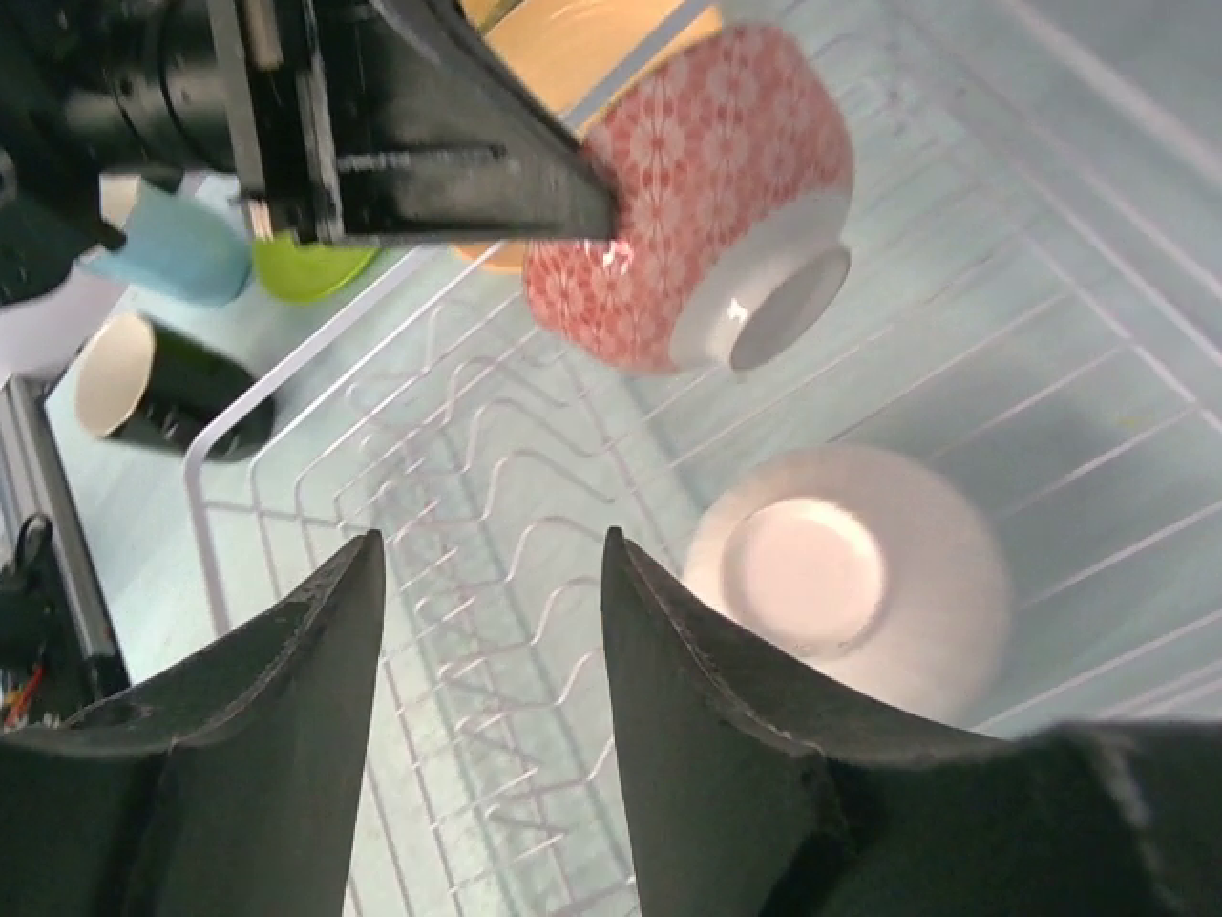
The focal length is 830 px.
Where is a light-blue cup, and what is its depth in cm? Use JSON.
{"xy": [180, 258], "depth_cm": 60.5}
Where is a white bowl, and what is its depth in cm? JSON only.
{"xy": [844, 549], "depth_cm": 26.5}
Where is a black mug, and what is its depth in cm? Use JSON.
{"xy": [157, 383], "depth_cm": 49.9}
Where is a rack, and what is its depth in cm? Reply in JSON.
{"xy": [1051, 348], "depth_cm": 32.8}
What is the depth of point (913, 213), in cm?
37.3
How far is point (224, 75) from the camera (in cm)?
22.5
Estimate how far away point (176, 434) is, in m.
0.512
